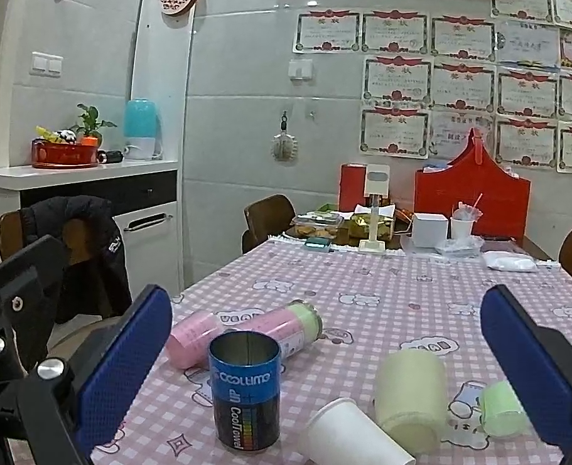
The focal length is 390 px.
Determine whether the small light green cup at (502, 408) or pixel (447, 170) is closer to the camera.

small light green cup at (502, 408)

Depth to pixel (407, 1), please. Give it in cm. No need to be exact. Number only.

131

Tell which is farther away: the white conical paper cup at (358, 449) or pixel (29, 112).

pixel (29, 112)

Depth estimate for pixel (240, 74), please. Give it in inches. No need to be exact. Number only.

63

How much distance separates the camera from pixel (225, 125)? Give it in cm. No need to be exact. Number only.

168

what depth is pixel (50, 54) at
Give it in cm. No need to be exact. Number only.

126

